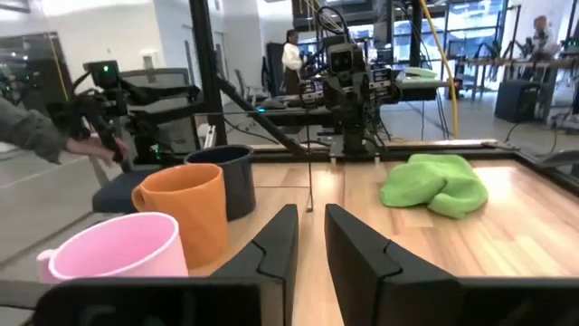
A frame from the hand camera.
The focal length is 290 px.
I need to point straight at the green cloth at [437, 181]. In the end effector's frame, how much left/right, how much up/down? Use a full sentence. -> The alignment correction needed for the green cloth at [437, 181] in the tool frame is 0.237 m to the right and 0.141 m down.
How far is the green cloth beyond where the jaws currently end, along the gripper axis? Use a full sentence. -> Along where the gripper points, the separation between its tips and the green cloth is 0.352 m.
